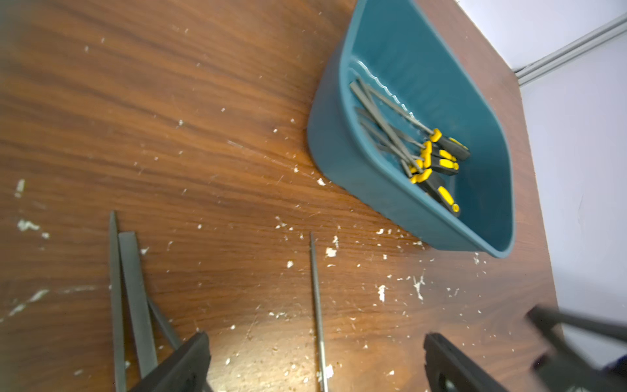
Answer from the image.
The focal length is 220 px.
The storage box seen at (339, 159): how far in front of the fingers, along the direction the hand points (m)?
~0.098 metres
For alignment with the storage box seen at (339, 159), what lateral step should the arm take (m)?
right by 0.018 metres
